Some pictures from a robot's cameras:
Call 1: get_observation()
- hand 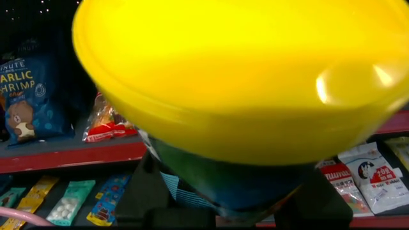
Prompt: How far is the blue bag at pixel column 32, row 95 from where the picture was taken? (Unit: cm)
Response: 58.1

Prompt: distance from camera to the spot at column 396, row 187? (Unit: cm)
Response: 66.3

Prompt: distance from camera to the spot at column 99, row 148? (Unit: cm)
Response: 50.9

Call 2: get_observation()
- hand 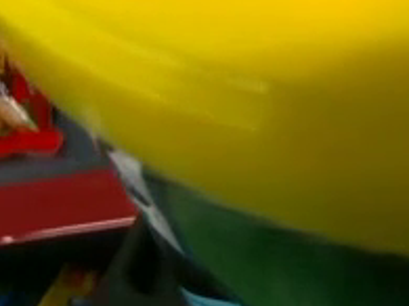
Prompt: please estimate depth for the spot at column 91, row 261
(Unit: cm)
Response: 97.0

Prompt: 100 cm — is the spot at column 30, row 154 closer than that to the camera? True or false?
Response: true

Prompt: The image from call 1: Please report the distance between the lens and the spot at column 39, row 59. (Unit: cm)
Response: 60.0

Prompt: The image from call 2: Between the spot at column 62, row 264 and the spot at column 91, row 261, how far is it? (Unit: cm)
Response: 5.2

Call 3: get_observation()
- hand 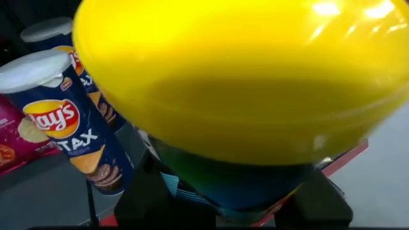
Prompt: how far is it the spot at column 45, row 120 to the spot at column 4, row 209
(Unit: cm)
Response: 24.6

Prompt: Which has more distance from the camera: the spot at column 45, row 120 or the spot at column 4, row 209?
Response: spot at column 4, row 209

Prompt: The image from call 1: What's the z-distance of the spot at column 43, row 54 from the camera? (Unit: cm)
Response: 61.6

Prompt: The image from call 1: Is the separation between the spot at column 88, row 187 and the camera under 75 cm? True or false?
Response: false

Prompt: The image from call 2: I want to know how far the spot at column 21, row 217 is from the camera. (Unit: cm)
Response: 49.0

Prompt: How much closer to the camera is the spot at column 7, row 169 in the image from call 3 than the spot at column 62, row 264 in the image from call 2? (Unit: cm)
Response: 62.4

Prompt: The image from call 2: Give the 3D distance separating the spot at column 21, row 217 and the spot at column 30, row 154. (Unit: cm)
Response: 4.3

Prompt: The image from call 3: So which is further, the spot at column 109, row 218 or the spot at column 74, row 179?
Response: spot at column 74, row 179

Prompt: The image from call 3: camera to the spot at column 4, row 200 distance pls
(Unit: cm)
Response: 33.6

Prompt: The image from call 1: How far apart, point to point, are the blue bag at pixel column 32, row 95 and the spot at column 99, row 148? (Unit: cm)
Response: 28.1

